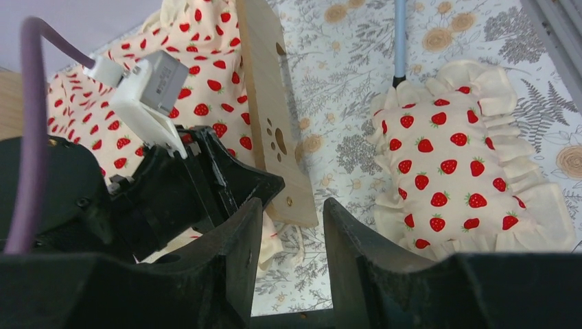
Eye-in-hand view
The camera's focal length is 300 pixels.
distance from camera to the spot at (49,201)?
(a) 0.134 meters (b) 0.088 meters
(a) 0.134 meters
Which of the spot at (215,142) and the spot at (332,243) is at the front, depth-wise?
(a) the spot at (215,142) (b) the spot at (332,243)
(b) the spot at (332,243)
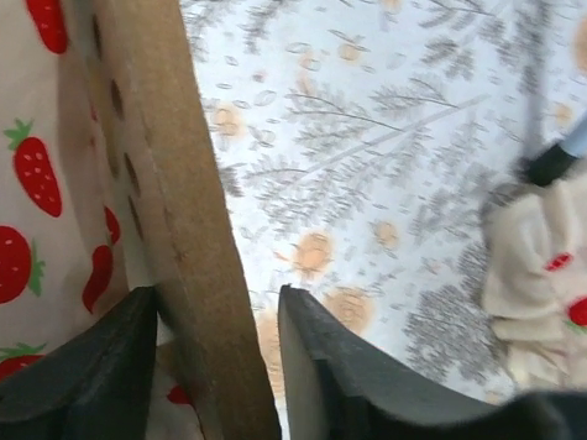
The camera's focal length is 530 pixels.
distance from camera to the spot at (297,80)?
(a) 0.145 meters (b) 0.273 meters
(b) 0.273 meters
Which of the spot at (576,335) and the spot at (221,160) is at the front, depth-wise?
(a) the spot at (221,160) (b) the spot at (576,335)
(a) the spot at (221,160)
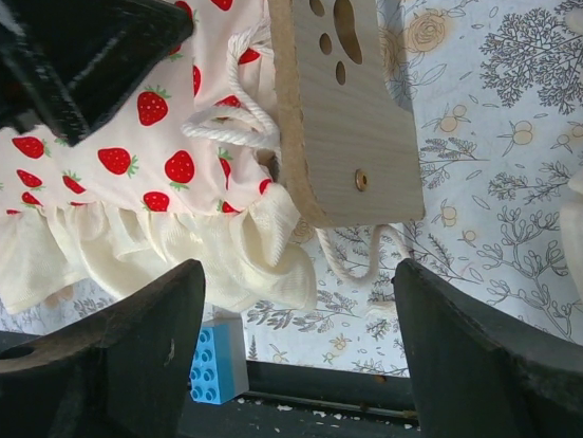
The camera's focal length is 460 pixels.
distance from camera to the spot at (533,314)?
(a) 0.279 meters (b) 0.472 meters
(a) 0.279 meters
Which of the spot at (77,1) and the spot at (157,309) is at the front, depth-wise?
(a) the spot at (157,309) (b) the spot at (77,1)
(a) the spot at (157,309)
